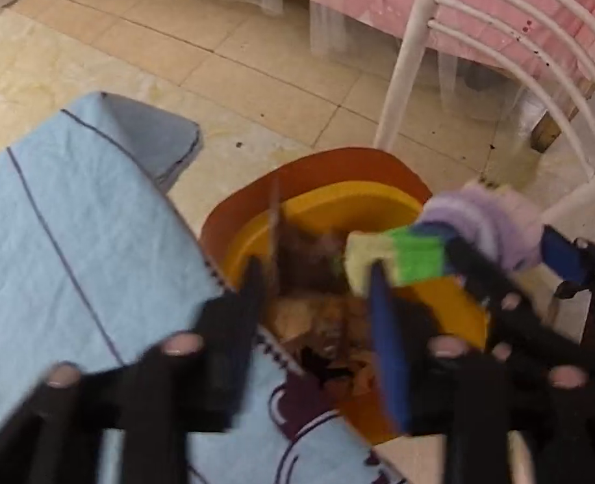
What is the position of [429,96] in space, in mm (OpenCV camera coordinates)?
(444, -477, 1225)

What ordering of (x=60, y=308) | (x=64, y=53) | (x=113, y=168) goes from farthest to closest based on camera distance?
1. (x=64, y=53)
2. (x=113, y=168)
3. (x=60, y=308)

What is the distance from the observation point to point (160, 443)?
5.9 cm

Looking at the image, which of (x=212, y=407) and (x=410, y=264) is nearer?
(x=212, y=407)

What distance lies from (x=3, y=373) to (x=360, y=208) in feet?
1.109

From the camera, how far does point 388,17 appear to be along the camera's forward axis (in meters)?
1.000

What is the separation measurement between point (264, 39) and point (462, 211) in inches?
52.45

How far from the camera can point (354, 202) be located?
38.3 cm

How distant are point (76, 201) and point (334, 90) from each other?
3.680 feet

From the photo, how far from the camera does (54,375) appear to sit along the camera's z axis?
0.237ft

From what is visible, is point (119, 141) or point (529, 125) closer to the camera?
point (119, 141)

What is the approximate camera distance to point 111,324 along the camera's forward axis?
0.209 meters

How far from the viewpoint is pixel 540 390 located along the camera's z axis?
0.070m

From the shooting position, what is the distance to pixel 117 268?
0.221m

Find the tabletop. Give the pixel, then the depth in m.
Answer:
[36,222], 0.228 m

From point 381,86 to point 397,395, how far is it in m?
1.299

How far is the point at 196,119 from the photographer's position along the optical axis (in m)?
1.164

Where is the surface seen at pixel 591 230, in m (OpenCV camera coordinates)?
(0.949, 0.003, 1.050)
